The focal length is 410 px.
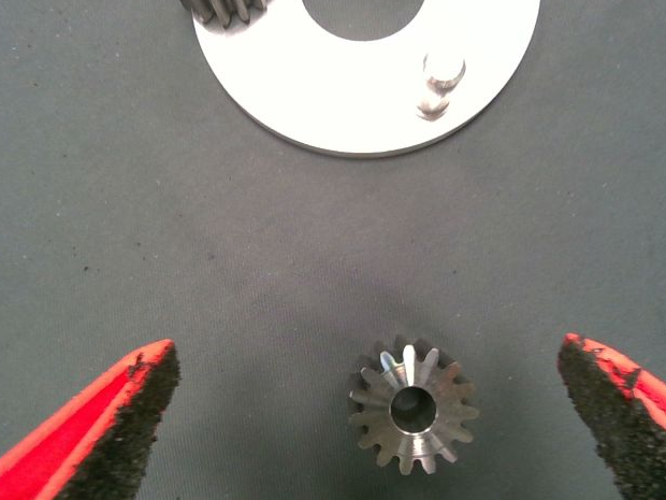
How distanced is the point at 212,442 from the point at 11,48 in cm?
18.4

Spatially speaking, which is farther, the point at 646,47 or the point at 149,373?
the point at 646,47

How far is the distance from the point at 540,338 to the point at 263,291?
0.108 m

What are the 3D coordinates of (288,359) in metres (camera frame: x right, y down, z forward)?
(-0.017, 0.042, 0.159)

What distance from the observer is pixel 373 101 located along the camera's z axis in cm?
15.9

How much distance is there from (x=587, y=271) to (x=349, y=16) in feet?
0.455

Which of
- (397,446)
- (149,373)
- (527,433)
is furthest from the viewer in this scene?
(527,433)

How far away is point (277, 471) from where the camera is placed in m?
0.157

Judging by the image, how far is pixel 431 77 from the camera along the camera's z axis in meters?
0.134

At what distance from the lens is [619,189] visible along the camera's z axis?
160 mm

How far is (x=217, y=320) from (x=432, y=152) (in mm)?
107

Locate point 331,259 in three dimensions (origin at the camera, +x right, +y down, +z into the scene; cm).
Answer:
(-0.1, 0.4, 16.1)

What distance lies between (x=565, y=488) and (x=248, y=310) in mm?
137

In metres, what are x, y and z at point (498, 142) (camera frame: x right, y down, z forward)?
(0.066, -0.042, 0.161)

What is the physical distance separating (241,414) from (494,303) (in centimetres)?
10.6

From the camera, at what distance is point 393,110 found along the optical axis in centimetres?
15.8

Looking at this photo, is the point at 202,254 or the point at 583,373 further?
the point at 202,254

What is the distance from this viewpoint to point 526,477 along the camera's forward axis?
6.06 inches

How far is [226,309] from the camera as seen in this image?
161 millimetres

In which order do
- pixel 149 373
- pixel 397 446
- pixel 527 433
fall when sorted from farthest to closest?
pixel 527 433 > pixel 397 446 > pixel 149 373

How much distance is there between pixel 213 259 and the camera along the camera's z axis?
16.3 cm

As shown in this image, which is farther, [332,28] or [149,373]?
[332,28]

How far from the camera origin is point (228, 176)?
164mm
